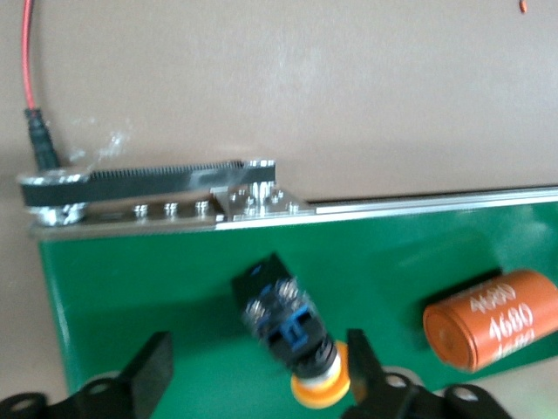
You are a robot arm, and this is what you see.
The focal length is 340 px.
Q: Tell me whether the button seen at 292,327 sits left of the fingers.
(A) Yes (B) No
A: B
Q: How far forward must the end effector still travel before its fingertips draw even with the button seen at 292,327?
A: 0.6 centimeters
